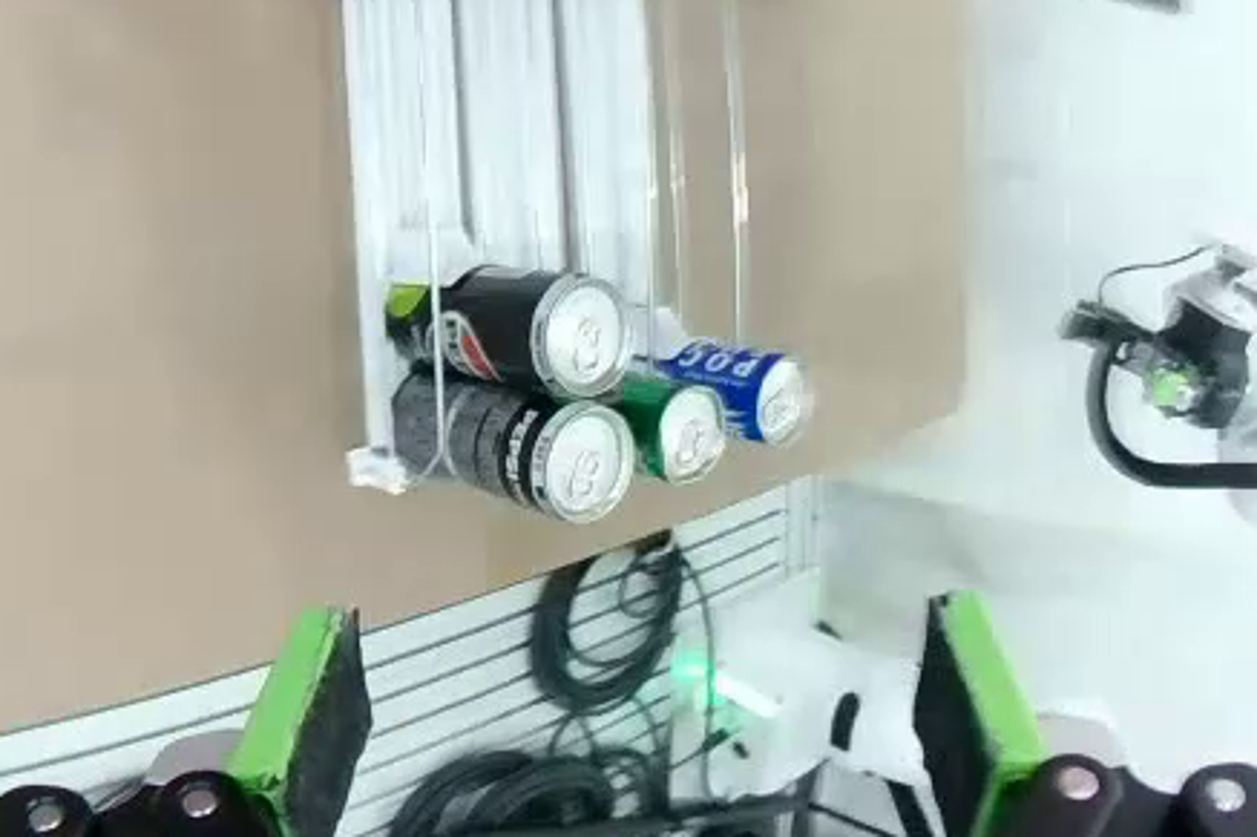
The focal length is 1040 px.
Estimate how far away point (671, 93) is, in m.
0.689
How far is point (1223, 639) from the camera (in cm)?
141.0
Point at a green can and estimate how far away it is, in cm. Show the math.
Location: (674, 418)
Opposite edges: (668, 381), (668, 481)
Span in pixels = 481 - 381 = 100 px
Real span ≈ 5.0 cm
Distance from the camera = focal length · real span / span in pixels = 1040 · 5.0 / 100 = 52.0 cm
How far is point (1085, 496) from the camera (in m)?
1.669
